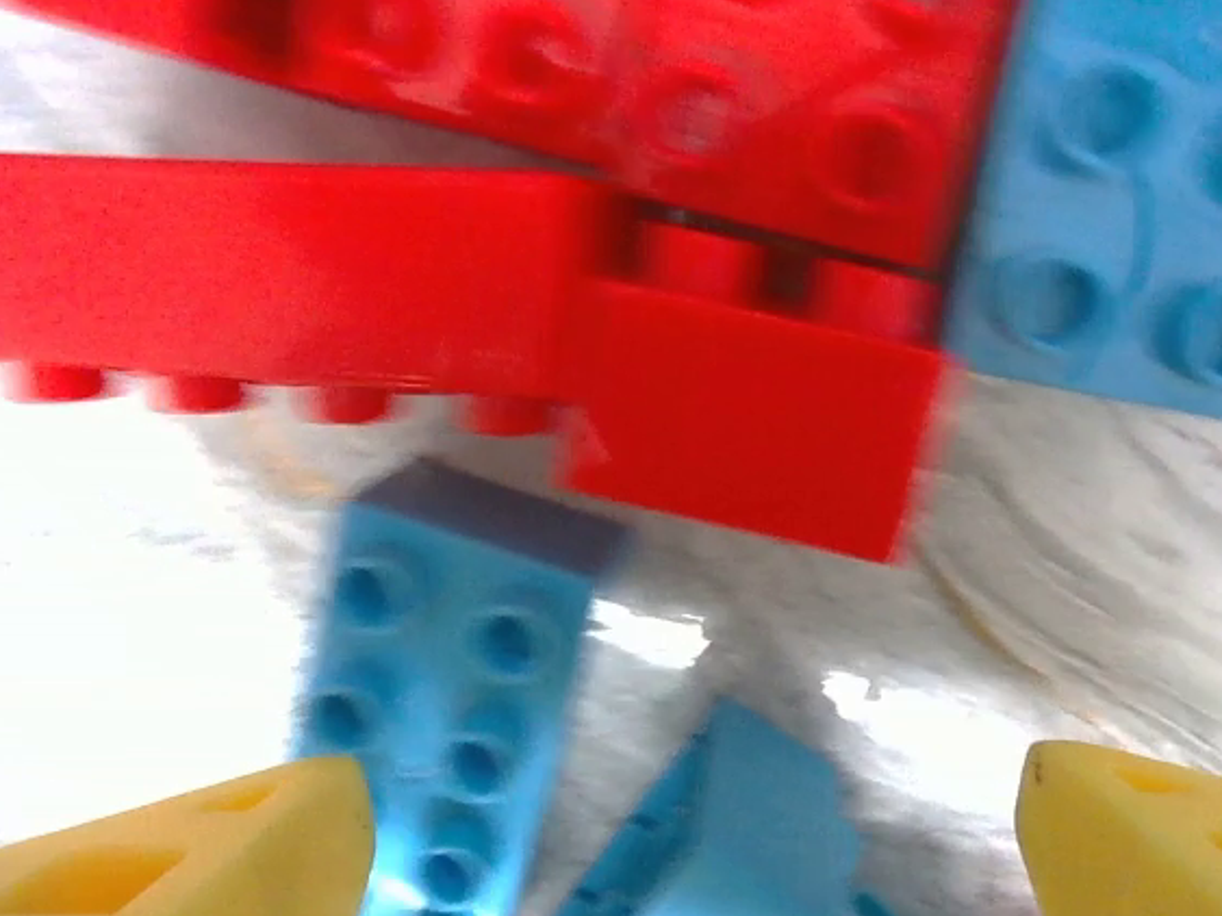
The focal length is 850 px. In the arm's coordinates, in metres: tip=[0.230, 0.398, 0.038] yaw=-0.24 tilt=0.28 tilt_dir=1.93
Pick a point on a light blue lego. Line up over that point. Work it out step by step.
Light blue lego: at (717, 888)
Spot straight below the gripper: (694, 788)
Gap right in the image ~ 0.003 m
Gap up in the image ~ -0.007 m
Image right, in the arm's axes = (cos(yaw), sin(yaw)) = (cos(-0.24), sin(-0.24)) = (0.971, -0.238)
Image up, in the arm's axes = (-sin(yaw), cos(yaw)) = (0.238, 0.971)
Move = gap right * image right + gap up * image up = 0.003 * (0.971, -0.238) + (-0.007) * (0.238, 0.971) = (0.001, -0.008) m
New position = tip + move = (0.230, 0.398) + (0.001, -0.008) = (0.231, 0.390) m
Length of the move = sqrt(0.001**2 + (-0.008)**2) = 0.008 m
Lined up already (within 0.02 m)? 0.008 < 0.02, so yes
